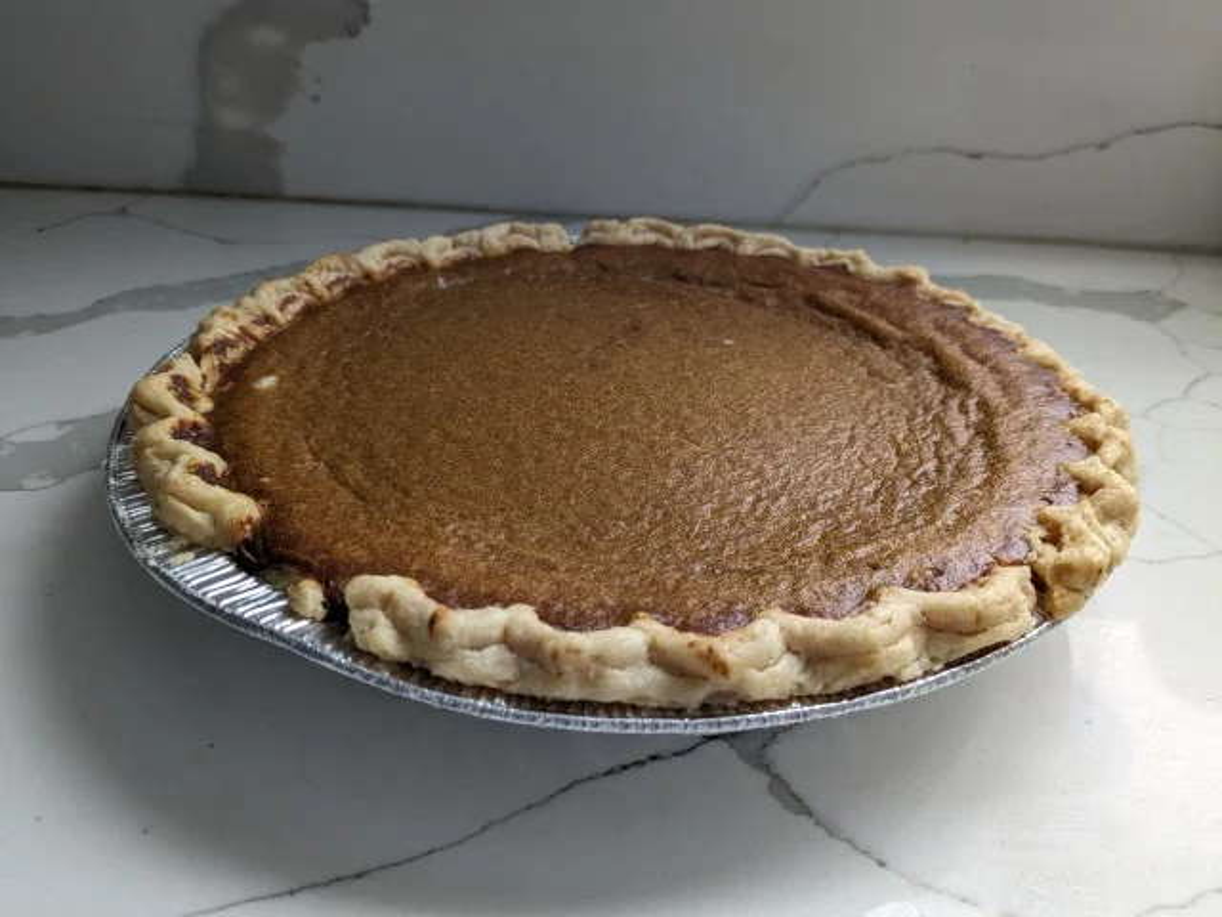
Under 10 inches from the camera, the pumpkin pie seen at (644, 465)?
No.

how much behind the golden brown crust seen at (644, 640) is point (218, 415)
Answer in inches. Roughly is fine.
Looks like 4 inches.

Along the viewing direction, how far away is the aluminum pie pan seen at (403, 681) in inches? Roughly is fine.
It's roughly 16 inches from the lens.

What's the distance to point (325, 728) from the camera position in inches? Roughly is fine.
It's roughly 18 inches from the lens.

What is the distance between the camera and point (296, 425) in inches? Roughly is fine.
I'd say 20 inches.

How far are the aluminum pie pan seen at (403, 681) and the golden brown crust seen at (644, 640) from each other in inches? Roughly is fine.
Looks like 2 inches.

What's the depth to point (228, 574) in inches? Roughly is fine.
The camera is 17 inches from point (228, 574).

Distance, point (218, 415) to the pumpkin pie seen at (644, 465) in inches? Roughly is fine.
~5 inches

